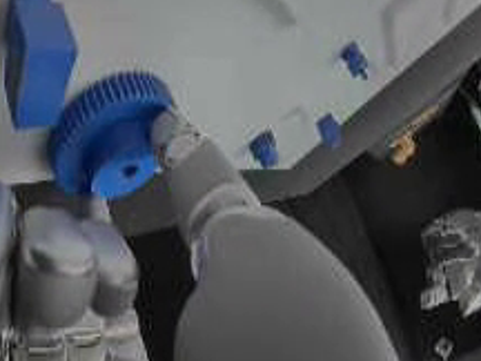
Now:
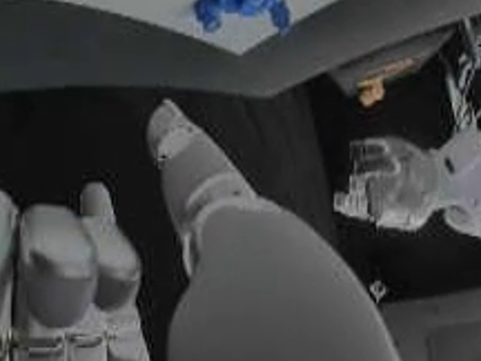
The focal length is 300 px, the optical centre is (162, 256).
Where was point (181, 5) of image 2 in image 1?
[237, 147]
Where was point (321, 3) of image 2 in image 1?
[363, 101]
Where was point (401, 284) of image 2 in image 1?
[467, 334]
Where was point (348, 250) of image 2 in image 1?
[407, 316]
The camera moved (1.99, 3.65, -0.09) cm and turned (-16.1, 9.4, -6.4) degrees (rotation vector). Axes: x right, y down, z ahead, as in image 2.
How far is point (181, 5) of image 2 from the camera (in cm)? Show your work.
Same point in image 1: (237, 147)
Lens distortion: too large to triangulate
Depth ~ 20.8 cm
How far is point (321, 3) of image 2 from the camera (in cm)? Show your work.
Same point in image 1: (363, 101)
Lens distortion: too large to triangulate
Depth ~ 26.1 cm
